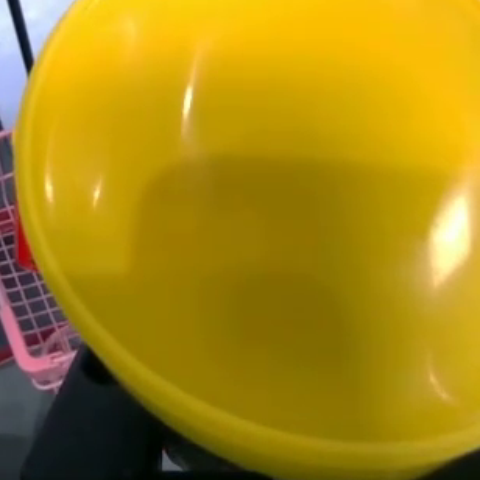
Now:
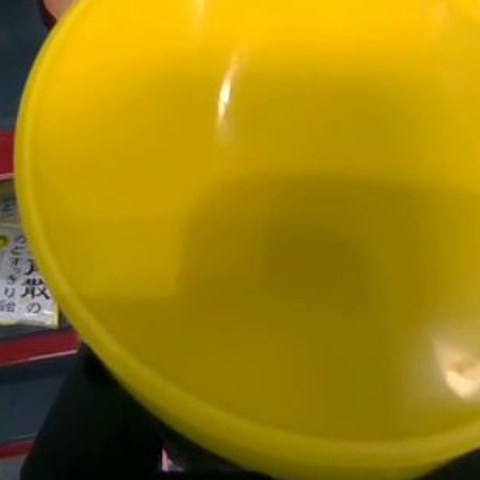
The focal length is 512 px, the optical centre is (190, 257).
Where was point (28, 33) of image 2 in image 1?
out of view
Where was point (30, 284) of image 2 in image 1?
out of view
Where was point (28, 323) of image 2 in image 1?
out of view
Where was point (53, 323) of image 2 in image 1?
out of view
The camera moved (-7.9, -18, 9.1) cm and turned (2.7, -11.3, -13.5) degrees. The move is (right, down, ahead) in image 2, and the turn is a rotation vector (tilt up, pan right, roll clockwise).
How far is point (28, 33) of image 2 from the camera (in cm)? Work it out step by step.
In image 1: out of view, so can't triangulate
Depth by eye ≈ 47.8 cm
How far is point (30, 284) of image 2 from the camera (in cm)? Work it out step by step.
In image 1: out of view, so can't triangulate
Depth by eye ≈ 78.1 cm
